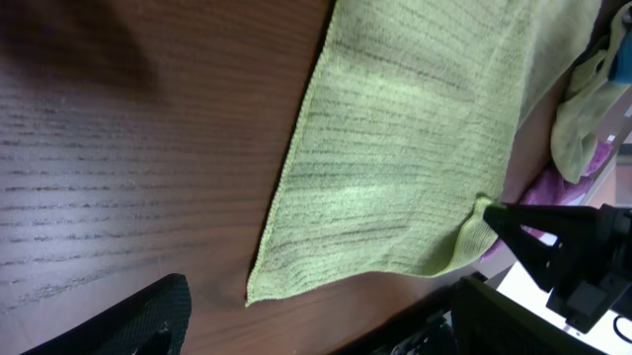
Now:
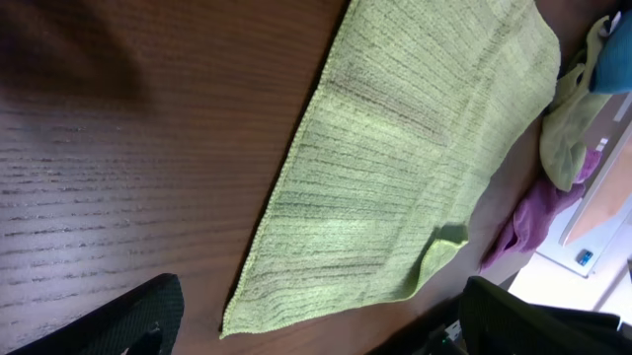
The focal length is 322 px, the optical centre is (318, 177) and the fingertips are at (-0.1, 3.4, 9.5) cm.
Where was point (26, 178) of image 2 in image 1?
[27, 129]
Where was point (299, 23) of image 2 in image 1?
out of view
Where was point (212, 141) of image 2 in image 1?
[224, 103]
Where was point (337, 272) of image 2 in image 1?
[357, 237]
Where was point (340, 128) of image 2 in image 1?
[351, 92]
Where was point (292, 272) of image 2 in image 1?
[312, 240]
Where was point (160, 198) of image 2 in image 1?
[168, 162]
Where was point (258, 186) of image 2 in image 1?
[270, 155]
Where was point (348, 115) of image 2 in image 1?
[359, 78]
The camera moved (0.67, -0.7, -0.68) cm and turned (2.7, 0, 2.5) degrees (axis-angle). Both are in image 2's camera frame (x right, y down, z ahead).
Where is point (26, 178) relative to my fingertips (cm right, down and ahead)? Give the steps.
Match in image 1: (27, 129)
Lens distortion: small
Without the rotation = (27, 129) rotated by (-2.7, 0, -2.5) degrees = (27, 157)
Disparity in y = 157 - 178 = -21 px
Pixels from centre = 157 - 177 = -20 px
Depth = (focal length × move down - pixels from centre × move ahead) / disparity = (322 × (-0.7) - (-20) × (-0.68)) / (-21) = (-225.4 - 13.6) / (-21) = -239 / (-21) = 11.4 cm
Right of the camera ≈ -10.5 cm
Down from the camera ≈ 0.0 cm
From the fingertips = (right, down, depth) - fingertips = (-10.5, 0.0, 11.4) - (-0.1, 3.4, 9.5) = (-10.4, -3.4, 1.9) cm
Between the fingers? no
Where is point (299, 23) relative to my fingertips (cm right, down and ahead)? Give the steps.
Match in image 1: out of view, so can't triangulate
Depth ≈ 14.8 cm
Right of the camera = (x - centre x) × depth / focal length = (299 - 318) × 14.8 / 322 = -0.9 cm
Down from the camera = (y - centre y) × depth / focal length = (23 - 177) × 14.8 / 322 = -7.1 cm
From the fingertips = (right, down, depth) - fingertips = (-0.9, -7.1, 14.8) - (-0.1, 3.4, 9.5) = (-0.8, -10.5, 5.3) cm
Between the fingers? no
